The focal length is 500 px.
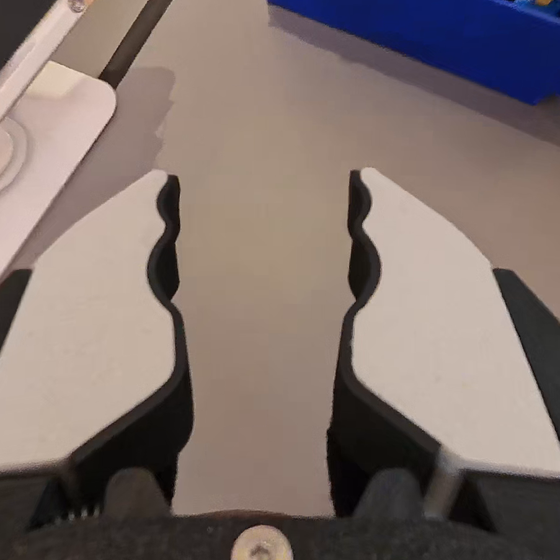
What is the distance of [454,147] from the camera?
1.317ft

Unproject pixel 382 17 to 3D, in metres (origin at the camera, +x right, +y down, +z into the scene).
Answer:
(0.085, -0.222, 0.390)

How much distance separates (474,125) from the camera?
1.326ft

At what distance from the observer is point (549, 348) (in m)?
0.08

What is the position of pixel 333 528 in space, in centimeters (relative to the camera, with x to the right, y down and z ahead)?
(0.5, 2.5, 5.6)

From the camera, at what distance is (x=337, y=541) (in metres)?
0.06

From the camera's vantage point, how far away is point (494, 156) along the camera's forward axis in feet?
1.30

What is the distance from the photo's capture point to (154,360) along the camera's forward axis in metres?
0.08

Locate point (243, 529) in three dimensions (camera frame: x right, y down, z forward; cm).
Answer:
(-0.4, 2.5, 5.5)

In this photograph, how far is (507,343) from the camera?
8.0 centimetres

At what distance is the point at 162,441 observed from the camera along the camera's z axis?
0.08 m

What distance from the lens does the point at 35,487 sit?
62mm
